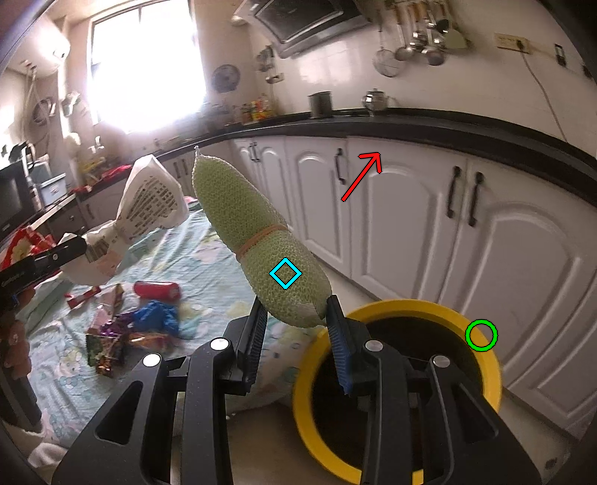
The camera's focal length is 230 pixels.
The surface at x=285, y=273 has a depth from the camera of 4 inches.
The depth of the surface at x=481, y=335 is 9 inches.
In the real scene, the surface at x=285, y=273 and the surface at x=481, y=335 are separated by 13 inches, point to point.
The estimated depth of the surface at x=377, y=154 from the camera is 23 inches.
